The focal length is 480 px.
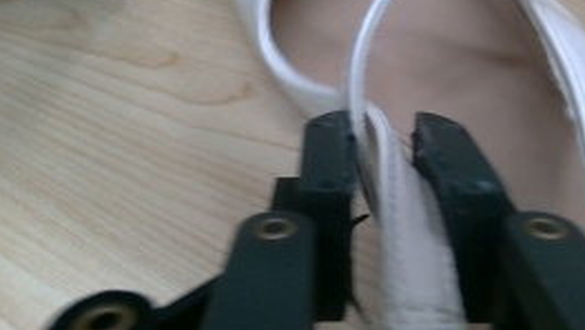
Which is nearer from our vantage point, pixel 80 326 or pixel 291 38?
pixel 80 326

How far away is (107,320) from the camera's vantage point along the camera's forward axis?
62mm

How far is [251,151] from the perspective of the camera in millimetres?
172

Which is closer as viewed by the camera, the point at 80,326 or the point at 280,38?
the point at 80,326

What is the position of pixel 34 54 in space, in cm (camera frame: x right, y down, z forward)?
(-10.5, -4.6, 20.6)

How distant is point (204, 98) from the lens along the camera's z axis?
0.180 meters

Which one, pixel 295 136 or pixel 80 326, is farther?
pixel 295 136

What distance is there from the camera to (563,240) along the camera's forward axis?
6.5 cm

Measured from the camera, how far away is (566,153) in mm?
141

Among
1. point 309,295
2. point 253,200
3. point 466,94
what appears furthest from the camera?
point 253,200

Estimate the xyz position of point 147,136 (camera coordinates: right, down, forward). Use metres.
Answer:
(-0.053, -0.011, 0.185)

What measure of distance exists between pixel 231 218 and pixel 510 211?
4.42 inches

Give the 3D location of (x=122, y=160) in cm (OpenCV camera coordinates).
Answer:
(-6.2, -0.2, 18.7)

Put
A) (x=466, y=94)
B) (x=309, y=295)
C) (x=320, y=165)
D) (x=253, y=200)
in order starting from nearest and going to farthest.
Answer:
(x=309, y=295), (x=320, y=165), (x=466, y=94), (x=253, y=200)

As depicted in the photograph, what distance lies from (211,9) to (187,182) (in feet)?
0.216

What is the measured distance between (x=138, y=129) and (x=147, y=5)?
0.050 metres

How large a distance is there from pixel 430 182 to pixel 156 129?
0.409 ft

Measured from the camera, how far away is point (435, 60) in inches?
6.06

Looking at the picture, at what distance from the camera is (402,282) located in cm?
7.4

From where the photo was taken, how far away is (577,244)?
0.210 feet

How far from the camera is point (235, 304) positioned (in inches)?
2.34

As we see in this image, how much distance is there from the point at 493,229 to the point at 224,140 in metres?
0.117

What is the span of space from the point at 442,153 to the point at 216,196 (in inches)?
4.09
